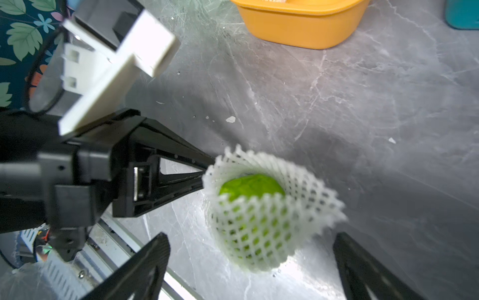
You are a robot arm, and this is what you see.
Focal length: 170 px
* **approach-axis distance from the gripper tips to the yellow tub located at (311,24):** 133 mm
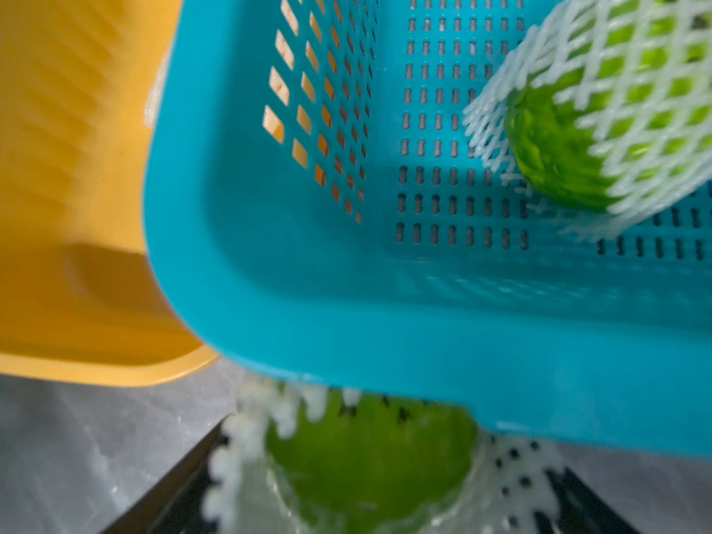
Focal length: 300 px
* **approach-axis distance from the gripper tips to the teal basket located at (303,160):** 30 mm
